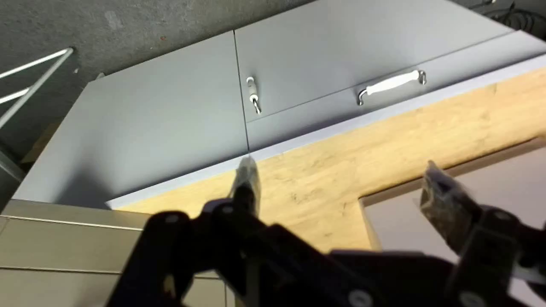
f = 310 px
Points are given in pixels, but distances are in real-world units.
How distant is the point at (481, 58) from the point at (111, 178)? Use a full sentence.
Going straight from the point at (111, 178) to the point at (481, 58) covers 81.7 centimeters.
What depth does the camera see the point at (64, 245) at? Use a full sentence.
Relative to the camera, the point at (64, 245) sits at a depth of 54.0 centimeters.
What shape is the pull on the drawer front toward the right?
It is a long, slightly curved bar that attaches at both ends.
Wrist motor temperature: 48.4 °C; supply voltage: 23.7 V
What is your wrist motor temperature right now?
48.4 °C
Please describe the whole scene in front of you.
I see a grey cabinet front with two white and silver handles, next to a light wooden surface, all tilted in my view. Beige panels are at the lower left, and a dark grey floor or wall with part of a white rack is at the upper left. My dark gripper is along the bottom edge.
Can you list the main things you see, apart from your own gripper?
Grey cabinet, two handles, wooden surface, beige panels, white rack
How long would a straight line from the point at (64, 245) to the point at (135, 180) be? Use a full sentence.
distance from the point at (64, 245) to the point at (135, 180) is roughly 18.7 centimeters
